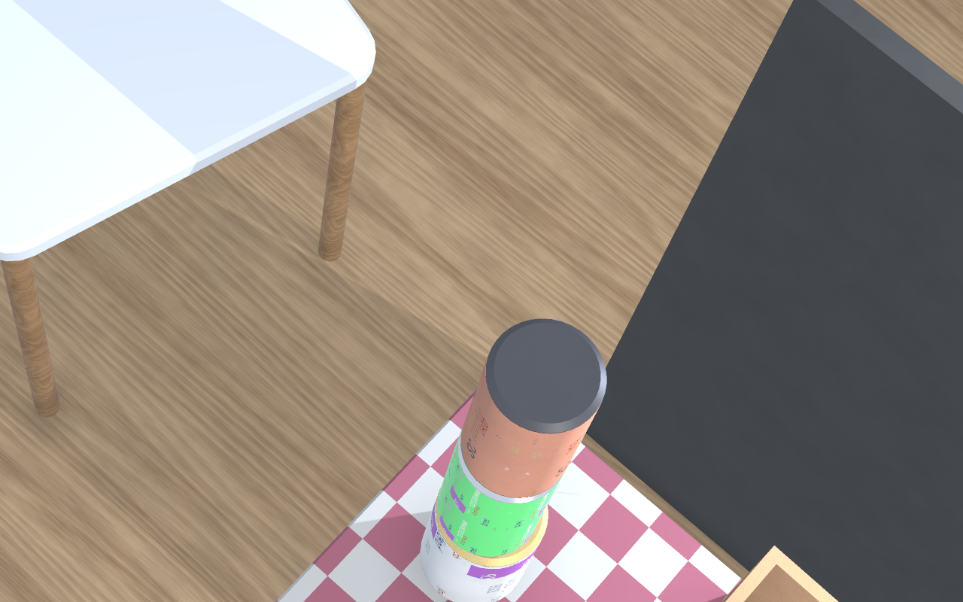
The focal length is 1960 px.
Looking at this photo, what's the depth of the can near [532, 407]?
Depth: 3.4 feet.
what is distance of the spot at [753, 492] to the camera
Looks like 6.9 feet.
Let me check the distance from the spot at [797, 594] to the can near [532, 407].
The distance is about 1.1 feet.
The spot at [568, 20] vs the spot at [481, 567]: is the first one nearer the camera? Return a boolean.
False
How far does the spot at [797, 594] lie from the point of view of this shot?
4.2 feet or so.
